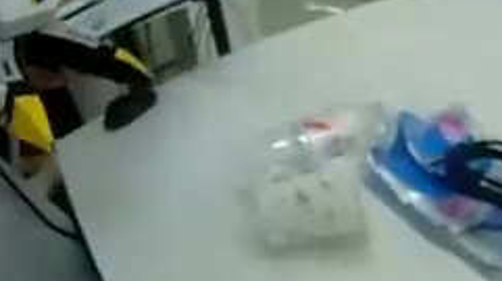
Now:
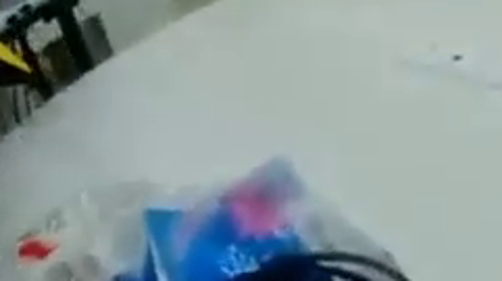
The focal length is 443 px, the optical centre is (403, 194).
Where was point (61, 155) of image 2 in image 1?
[251, 96]
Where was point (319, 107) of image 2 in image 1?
[461, 89]
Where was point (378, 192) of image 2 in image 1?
out of view
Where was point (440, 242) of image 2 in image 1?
out of view
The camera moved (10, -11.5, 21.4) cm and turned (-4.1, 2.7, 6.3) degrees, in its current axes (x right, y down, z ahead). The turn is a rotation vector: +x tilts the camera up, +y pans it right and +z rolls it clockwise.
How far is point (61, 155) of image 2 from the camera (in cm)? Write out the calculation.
In image 1: (251, 96)
Lens distortion: too large to triangulate
Estimated depth: about 36.3 cm
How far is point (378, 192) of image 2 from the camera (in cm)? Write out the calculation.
In image 1: out of view, so can't triangulate
Estimated depth: about 27.0 cm
